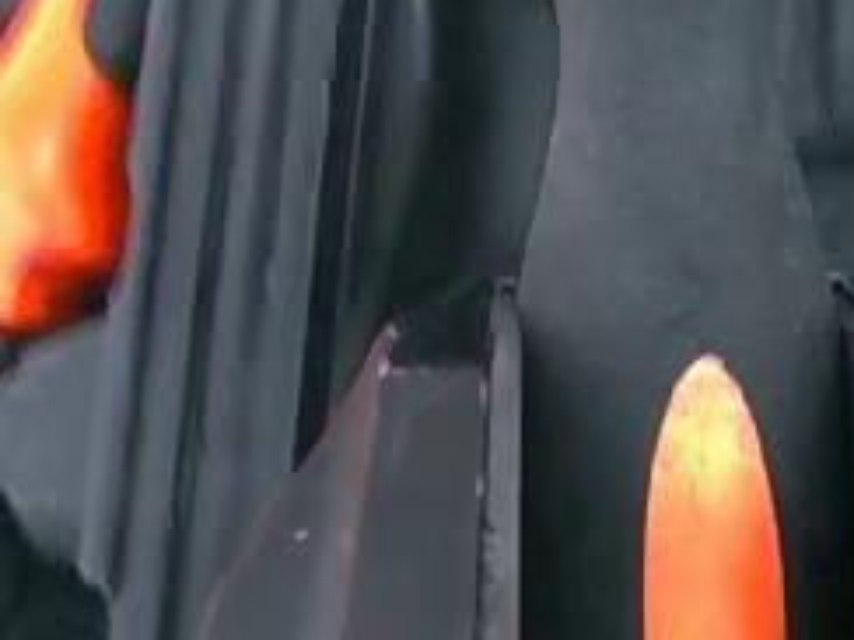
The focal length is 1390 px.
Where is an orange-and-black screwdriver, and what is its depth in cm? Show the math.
Pixel: (684, 603)
Edge pixels: (534, 231), (814, 233)
Apparent size = √((814 - 534)² + (233 - 231)²) = 280 px
Actual size ≈ 1.7 cm
Distance = focal length × actual size / apparent size = 1390 × 1.7 / 280 = 8.4 cm
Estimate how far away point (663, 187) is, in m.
0.081
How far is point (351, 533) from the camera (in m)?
0.067
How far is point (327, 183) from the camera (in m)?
0.130
